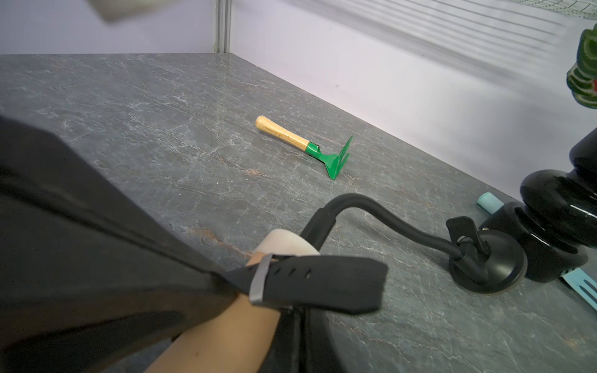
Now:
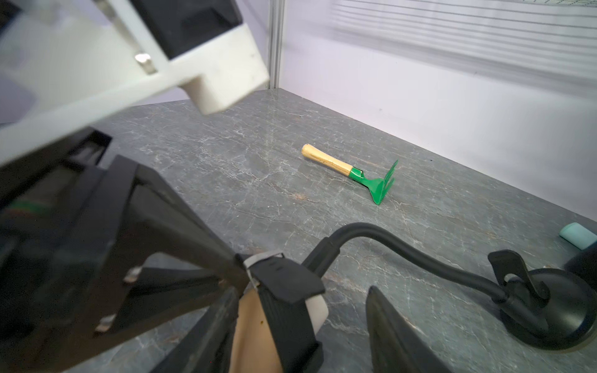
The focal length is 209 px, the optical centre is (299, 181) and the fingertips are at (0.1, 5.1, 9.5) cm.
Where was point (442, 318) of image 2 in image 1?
[388, 281]
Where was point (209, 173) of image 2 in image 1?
[141, 145]
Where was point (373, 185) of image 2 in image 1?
[329, 160]
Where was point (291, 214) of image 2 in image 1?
[244, 191]
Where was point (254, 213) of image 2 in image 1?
[200, 190]
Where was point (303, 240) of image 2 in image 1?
[257, 217]
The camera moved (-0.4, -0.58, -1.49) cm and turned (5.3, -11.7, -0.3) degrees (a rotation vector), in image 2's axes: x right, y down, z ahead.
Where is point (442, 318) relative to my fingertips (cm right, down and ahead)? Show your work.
Same point in image 1: (388, 281)
Lens distortion: small
Corrected for the turn = (388, 281) rotated by (-5.3, 11.7, 0.3) degrees = (450, 321)
Parallax in x = 450 - 442 = 8 px, too small to triangulate
Depth by eye: about 19.1 cm
Right of the camera: about 13.0 cm
Down from the camera: about 11.7 cm
From the fingertips = (right, down, depth) - fingertips = (13.0, 11.7, 19.1) - (0.1, 5.1, 9.5) = (12.9, 6.6, 9.6) cm
Between the fingers? no
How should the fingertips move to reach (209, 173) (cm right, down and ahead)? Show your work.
Same point in image 1: (141, 145)
Lens distortion: small
Corrected for the turn = (141, 145) rotated by (-5.3, 11.7, 0.3) degrees = (201, 167)
Parallax in x = 201 - 209 = -8 px, too small to triangulate
Depth by eye: about 30.8 cm
Right of the camera: about -13.4 cm
Down from the camera: about -1.1 cm
From the fingertips = (right, down, depth) - fingertips = (-13.4, -1.1, 30.8) - (0.1, 5.1, 9.5) = (-13.5, -6.2, 21.3) cm
Between the fingers? no
